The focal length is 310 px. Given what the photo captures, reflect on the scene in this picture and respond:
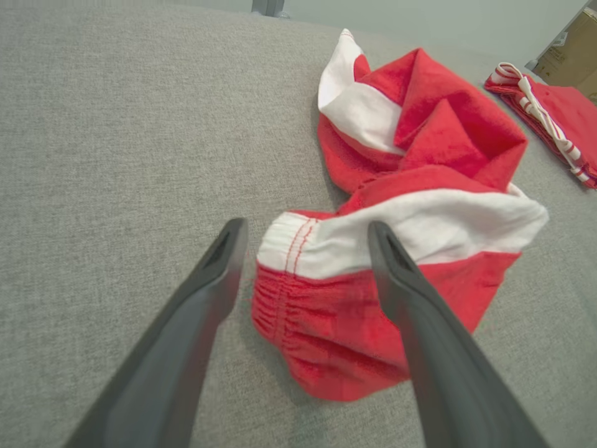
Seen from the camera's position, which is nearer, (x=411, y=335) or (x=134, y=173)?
(x=411, y=335)

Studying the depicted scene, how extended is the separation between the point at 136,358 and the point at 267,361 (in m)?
0.082

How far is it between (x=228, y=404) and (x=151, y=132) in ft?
0.479

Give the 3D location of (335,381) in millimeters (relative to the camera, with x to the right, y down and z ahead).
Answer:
(15, 63, 122)

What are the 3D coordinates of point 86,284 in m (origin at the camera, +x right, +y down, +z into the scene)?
(-0.089, 0.025, 0.126)

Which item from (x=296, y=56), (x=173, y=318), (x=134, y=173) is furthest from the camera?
(x=296, y=56)

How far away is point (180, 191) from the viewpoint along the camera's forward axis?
160 millimetres

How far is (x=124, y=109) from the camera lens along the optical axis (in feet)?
0.580

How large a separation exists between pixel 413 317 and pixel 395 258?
2.1cm

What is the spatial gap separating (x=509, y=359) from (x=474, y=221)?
0.114 m

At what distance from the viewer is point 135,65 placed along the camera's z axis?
0.657 ft

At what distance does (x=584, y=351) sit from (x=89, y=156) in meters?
0.330

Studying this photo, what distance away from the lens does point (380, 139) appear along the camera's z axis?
17.3 centimetres

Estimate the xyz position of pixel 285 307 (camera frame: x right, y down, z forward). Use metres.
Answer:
(-0.005, 0.032, 0.118)

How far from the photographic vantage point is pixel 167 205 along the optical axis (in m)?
0.154

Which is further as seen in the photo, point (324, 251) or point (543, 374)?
point (543, 374)

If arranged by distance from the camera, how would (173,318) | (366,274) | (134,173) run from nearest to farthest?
1. (173,318)
2. (366,274)
3. (134,173)

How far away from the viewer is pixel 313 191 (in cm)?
18.6

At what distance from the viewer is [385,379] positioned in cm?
12.2

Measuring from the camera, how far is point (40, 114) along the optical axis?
15.8cm

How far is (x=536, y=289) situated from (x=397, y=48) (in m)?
0.277

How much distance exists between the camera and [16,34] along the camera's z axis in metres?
0.186
